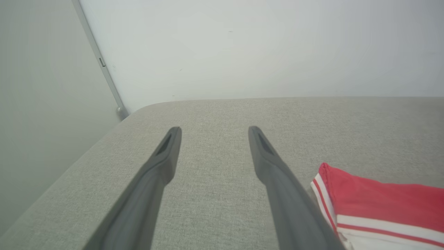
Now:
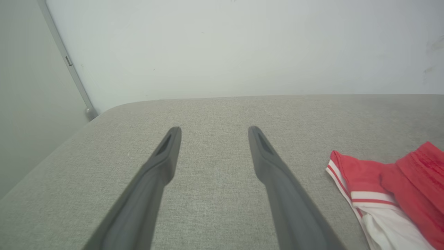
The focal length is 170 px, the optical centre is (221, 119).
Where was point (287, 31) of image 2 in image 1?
[322, 28]
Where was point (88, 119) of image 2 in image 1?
[120, 119]
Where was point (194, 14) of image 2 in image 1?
[222, 13]
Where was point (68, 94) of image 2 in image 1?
[101, 94]
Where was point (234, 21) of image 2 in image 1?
[264, 18]
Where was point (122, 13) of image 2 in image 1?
[152, 15]
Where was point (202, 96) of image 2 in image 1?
[228, 97]
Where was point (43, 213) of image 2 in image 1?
[80, 213]
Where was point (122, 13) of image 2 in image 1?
[152, 14]
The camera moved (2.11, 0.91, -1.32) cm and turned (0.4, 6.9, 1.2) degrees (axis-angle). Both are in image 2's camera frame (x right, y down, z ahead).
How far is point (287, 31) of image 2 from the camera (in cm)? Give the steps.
In image 1: (322, 28)
Lens distortion: small
Corrected for the turn = (322, 28) rotated by (-0.4, -6.9, -1.2) degrees = (294, 33)
Parallax in x = 294 − 287 = 7 px, too small to triangulate
Depth ≈ 57.5 cm
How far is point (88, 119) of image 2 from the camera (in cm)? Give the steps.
In image 1: (120, 119)
Lens distortion: small
Corrected for the turn = (120, 119) rotated by (-0.4, -6.9, -1.2) degrees = (90, 123)
Parallax in y = 123 − 119 = 4 px, too small to triangulate
Depth ≈ 79.4 cm
